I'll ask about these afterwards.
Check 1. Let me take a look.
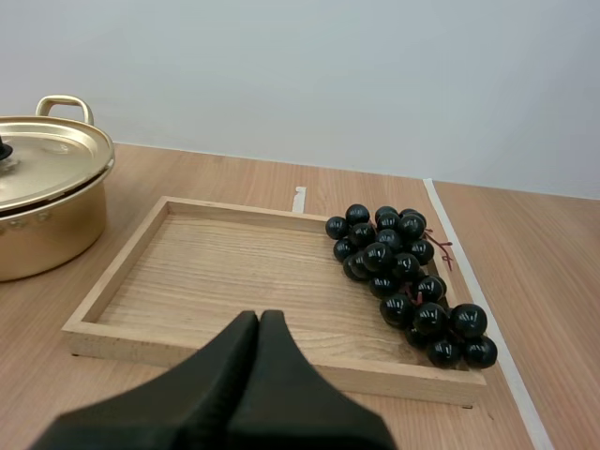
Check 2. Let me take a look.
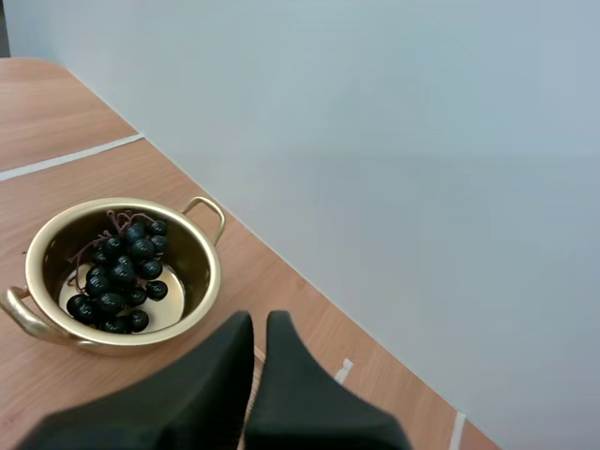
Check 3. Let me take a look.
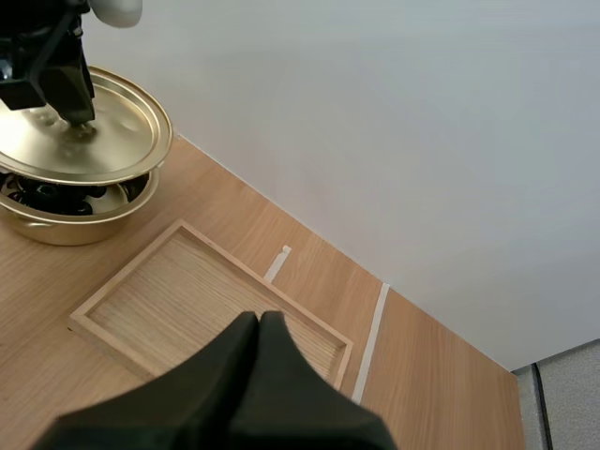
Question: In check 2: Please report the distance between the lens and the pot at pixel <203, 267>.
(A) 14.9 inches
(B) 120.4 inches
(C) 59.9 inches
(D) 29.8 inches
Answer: (A)

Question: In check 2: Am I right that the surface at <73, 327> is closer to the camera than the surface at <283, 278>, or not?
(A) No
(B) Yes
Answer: (B)

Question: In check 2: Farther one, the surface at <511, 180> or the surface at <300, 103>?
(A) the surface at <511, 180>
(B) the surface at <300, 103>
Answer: (B)

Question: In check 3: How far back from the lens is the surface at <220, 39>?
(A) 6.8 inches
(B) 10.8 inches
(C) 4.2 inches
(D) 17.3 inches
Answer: (D)

